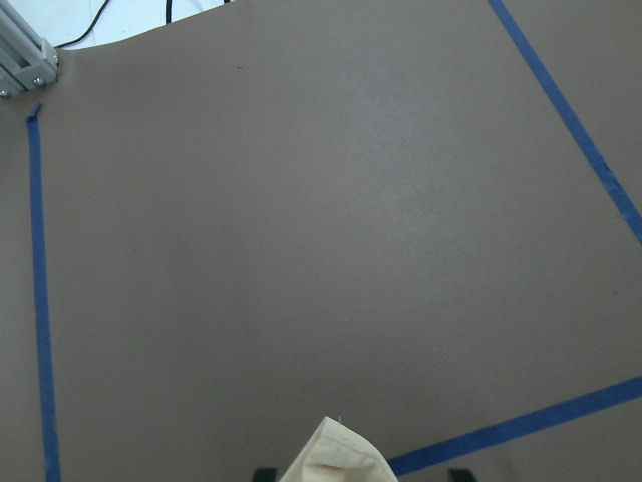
Point (553, 339) sits 28 centimetres from the camera.
The vector from point (169, 154) to point (73, 110) has a length of 11 centimetres.
The distance between the lens and point (617, 34) is 35 centimetres.
The nearer to the camera, of point (83, 401) and point (368, 58), is point (83, 401).
By my estimate, point (73, 110) is 40 centimetres from the camera.
In the depth comparison of point (169, 154) and point (485, 235), the closer one is point (485, 235).
